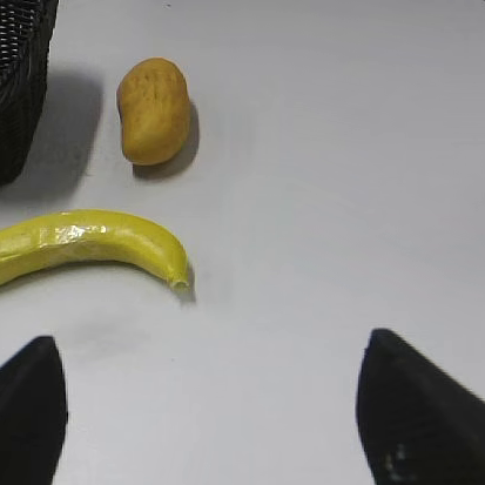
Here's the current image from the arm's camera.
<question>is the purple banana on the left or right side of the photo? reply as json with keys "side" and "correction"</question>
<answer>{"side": "left", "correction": "the banana is yellow, not purple"}</answer>
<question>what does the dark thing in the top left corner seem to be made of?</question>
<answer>it looks like woven wicker or a similar woven material.</answer>
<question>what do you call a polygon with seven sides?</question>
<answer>a heptagon</answer>
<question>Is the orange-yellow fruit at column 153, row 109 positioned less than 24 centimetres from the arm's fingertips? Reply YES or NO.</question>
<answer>NO</answer>
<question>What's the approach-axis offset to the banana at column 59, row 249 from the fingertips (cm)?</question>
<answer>24.6</answer>
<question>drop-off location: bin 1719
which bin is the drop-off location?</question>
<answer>bin 1719</answer>
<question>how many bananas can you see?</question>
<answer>there's one banana.</answer>
